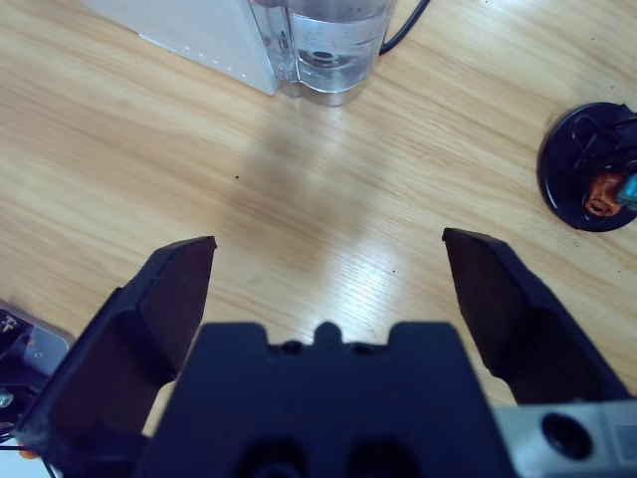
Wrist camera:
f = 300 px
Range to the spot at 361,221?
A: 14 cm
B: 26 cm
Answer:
B
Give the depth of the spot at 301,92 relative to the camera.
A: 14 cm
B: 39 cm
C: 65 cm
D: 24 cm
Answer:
D
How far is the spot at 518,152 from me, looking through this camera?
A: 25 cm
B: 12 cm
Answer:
A
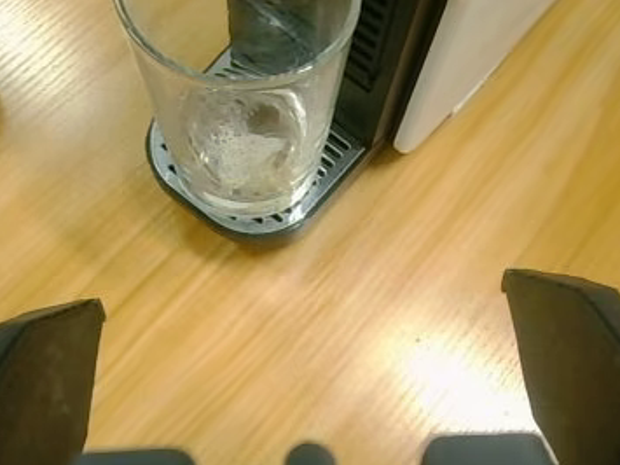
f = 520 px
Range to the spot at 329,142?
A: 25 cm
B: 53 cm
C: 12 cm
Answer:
A
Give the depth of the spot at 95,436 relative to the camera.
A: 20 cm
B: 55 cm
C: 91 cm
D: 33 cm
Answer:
A
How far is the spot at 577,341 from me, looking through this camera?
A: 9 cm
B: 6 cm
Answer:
A
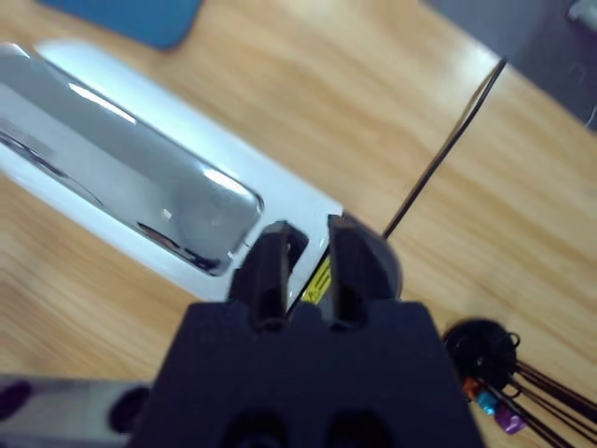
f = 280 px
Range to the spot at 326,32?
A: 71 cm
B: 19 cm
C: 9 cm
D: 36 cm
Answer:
D
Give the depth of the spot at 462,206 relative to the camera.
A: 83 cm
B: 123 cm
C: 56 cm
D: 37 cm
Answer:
D
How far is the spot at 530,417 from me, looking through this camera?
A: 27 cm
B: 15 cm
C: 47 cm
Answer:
A
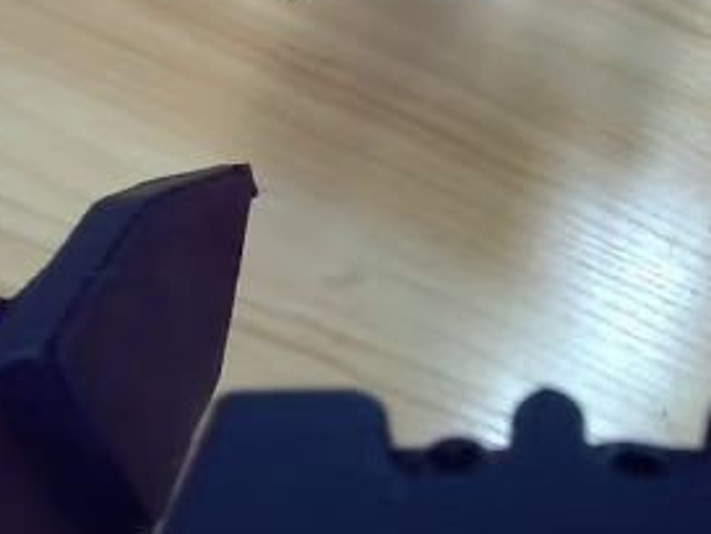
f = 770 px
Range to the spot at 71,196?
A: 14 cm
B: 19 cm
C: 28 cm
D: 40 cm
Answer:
C
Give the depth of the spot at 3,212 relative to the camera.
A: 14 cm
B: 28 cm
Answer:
B
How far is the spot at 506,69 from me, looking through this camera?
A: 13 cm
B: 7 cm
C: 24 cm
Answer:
C
